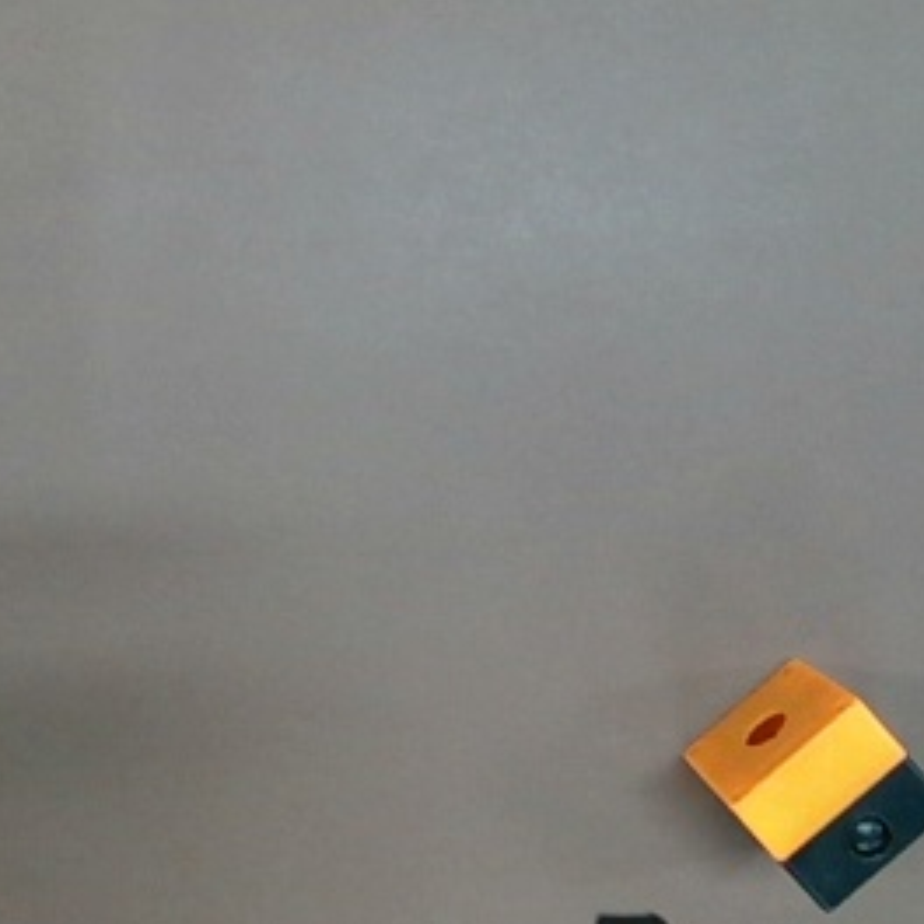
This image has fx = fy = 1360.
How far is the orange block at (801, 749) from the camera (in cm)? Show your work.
Physical span ≈ 7.1 cm
Opposite edges: (735, 810), (860, 697)
Span in the image = √((860 - 735)² + (810 - 697)²) = 169 px
Distance = focal length × physical span / span in the image = 1360 × 7.1 / 169 = 57.1 cm
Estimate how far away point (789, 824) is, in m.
0.571
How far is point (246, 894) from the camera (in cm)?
65.2
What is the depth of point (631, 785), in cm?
64.7
